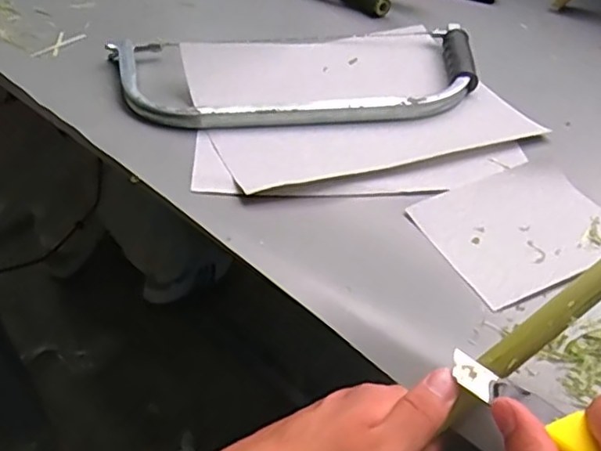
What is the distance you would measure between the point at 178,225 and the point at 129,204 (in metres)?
0.128

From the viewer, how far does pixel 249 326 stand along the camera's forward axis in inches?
52.05

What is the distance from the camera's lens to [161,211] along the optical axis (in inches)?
48.70

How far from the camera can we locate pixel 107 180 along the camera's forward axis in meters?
1.140

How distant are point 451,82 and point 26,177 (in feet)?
2.298

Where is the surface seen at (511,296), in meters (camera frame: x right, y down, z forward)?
(0.137, 0.046, 0.406)

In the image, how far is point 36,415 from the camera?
1211 millimetres

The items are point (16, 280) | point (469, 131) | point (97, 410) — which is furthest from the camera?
point (16, 280)

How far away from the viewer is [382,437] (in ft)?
0.952

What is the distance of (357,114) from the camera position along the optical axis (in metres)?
0.561

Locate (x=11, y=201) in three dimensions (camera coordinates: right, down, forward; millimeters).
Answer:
(-455, -38, 982)

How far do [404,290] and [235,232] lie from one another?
12.4 cm

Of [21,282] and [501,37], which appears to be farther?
[21,282]

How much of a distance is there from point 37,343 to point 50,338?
1.46 inches

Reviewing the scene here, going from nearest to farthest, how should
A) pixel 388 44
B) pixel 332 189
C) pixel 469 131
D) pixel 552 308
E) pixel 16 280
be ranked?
pixel 552 308
pixel 332 189
pixel 469 131
pixel 388 44
pixel 16 280

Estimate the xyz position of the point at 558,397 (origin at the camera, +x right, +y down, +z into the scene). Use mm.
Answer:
(142, 95, 343)

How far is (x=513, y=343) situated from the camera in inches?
13.07

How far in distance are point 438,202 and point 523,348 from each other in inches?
6.77

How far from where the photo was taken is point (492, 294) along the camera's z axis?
0.408 meters

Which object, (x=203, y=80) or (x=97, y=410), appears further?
(x=97, y=410)

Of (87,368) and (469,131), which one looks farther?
(87,368)

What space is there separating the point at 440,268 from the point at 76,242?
3.966 feet

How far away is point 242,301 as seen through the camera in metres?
1.342
